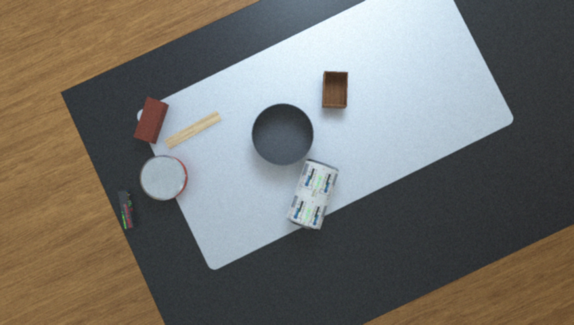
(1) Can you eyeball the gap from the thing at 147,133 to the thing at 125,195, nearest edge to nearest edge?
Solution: 10.1 cm
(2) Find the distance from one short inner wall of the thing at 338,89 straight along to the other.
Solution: 6.1 cm
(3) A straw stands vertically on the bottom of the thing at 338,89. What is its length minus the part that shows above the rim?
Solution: 3.0 cm
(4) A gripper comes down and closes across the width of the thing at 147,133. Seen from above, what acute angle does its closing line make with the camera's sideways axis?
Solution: 20°
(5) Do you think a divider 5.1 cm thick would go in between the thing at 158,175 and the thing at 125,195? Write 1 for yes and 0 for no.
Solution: 0
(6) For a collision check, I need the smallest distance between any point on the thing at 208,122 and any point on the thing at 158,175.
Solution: 1.3 cm
